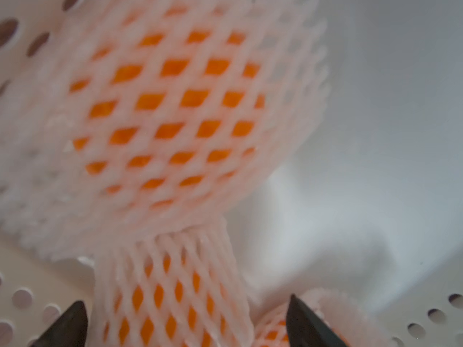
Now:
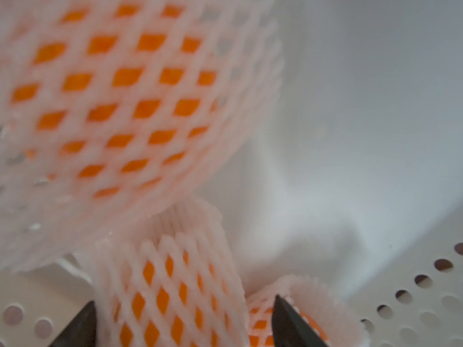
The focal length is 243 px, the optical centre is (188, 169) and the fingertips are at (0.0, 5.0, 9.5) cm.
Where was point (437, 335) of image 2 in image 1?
out of view
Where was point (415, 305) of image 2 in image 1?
[450, 325]
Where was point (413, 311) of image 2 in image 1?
[448, 332]
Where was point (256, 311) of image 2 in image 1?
[269, 322]
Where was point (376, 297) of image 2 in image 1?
[407, 314]
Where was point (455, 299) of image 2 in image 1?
out of view
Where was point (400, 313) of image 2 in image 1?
[432, 333]
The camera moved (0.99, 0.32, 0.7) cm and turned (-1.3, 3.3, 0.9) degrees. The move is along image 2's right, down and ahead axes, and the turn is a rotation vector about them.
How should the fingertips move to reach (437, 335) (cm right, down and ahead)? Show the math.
Same point in image 1: out of view, so can't triangulate
Estimated depth ≈ 13.2 cm
Right of the camera ≈ 13.6 cm
Down from the camera ≈ 8.4 cm
From the fingertips = (right, down, depth) - fingertips = (13.6, 8.4, 13.2) - (0.0, 5.0, 9.5) = (13.6, 3.4, 3.7) cm
Would closing now pinch that exact spot? no
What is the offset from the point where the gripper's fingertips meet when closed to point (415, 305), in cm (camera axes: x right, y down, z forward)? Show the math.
Same point in image 1: (450, 325)
Lens distortion: small
With the camera's turn undone = (450, 325) rotated by (1.3, -3.3, -0.9) degrees = (420, 305)
Shift in x = 420 - 415 = 5 px, too small to triangulate
Estimated depth ≈ 14.3 cm
Right of the camera ≈ 13.5 cm
Down from the camera ≈ 7.5 cm
From the fingertips = (right, down, depth) - fingertips = (13.5, 7.5, 14.3) - (0.0, 5.0, 9.5) = (13.5, 2.5, 4.8) cm
Would closing now pinch that exact spot? no
